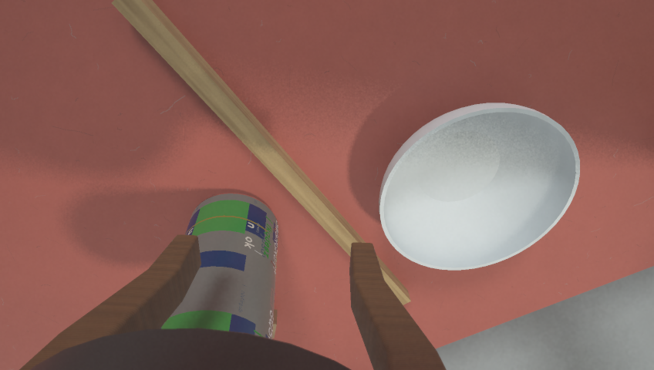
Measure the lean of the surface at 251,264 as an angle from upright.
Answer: 0°.
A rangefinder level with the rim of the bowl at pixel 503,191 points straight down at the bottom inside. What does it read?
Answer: 3 centimeters.
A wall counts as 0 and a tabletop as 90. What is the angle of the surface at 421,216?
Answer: 54°.
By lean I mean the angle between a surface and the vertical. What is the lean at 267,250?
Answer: 0°.
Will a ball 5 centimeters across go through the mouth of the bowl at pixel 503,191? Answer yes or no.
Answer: Yes.
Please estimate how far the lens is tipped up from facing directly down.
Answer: 35°.
